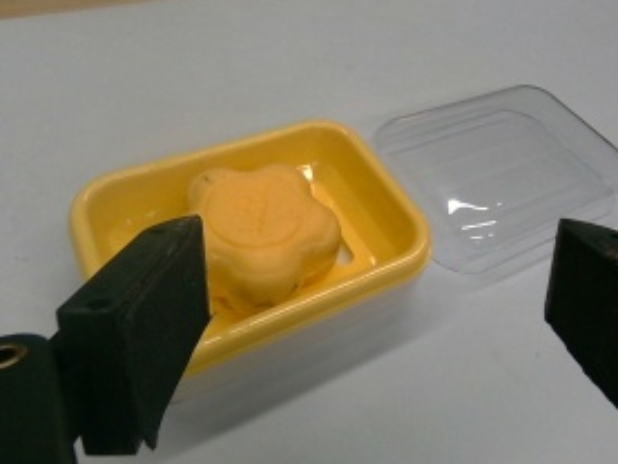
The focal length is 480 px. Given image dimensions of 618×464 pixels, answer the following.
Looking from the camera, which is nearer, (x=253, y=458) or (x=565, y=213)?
(x=253, y=458)

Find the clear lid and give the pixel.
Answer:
[505, 175]

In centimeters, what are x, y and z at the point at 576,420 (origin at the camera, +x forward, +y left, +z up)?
(18.9, -10.7, -7.5)

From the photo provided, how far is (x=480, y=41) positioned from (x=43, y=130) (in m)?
0.307

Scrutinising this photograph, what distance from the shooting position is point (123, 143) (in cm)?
26.0

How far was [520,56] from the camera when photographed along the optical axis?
0.353 meters

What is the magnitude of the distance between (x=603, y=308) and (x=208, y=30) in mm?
323

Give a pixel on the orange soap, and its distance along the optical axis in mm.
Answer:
(266, 226), 176 mm

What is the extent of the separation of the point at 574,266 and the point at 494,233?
168mm

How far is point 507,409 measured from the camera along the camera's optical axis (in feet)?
0.622

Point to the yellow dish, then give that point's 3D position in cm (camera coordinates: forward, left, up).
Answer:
(117, 204), at (20.1, 7.9, 1.2)

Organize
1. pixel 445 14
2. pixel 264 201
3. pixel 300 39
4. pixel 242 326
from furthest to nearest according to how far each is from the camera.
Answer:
pixel 445 14 → pixel 300 39 → pixel 264 201 → pixel 242 326

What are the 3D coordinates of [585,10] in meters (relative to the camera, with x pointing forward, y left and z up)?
(0.415, -0.248, 0.199)

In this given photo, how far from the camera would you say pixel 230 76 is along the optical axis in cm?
30.4

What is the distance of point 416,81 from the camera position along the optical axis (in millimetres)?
321

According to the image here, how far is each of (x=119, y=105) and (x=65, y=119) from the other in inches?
1.14

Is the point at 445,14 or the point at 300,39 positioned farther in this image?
the point at 445,14

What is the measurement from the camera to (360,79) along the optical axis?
0.316 m

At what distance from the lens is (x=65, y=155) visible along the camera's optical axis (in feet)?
0.827

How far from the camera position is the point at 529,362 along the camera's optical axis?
203 millimetres
